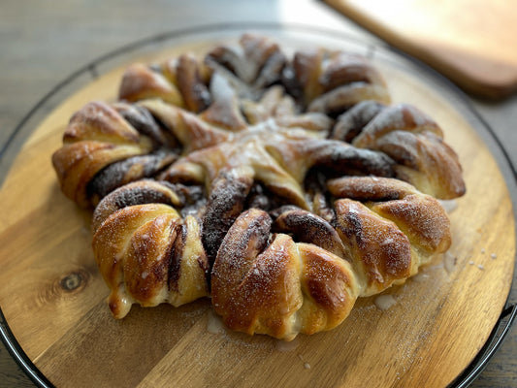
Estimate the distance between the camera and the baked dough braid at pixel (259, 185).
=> Approximately 20.4 inches
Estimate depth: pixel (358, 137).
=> Approximately 21.3 inches
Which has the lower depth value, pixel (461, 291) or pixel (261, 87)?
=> Pixel (461, 291)
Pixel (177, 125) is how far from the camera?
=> Approximately 21.6 inches
